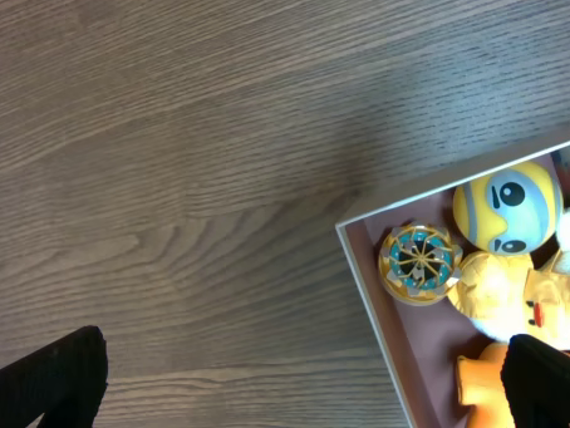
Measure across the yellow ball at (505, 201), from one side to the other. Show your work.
Actual size: about 4.8 cm
Opposite edges: (495, 172), (524, 252)
Apparent size = sqrt((524 - 495)^2 + (252 - 172)^2) = 85 px
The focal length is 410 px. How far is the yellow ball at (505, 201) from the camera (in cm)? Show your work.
Distance = focal length * actual size / apparent size = 410 * 4.8 / 85 = 23.2 cm
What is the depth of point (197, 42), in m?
0.31
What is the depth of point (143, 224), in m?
0.34
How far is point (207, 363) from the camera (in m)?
0.34
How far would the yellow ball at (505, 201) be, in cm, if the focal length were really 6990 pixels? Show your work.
Distance = focal length * actual size / apparent size = 6990 * 4.8 / 85 = 394.7 cm
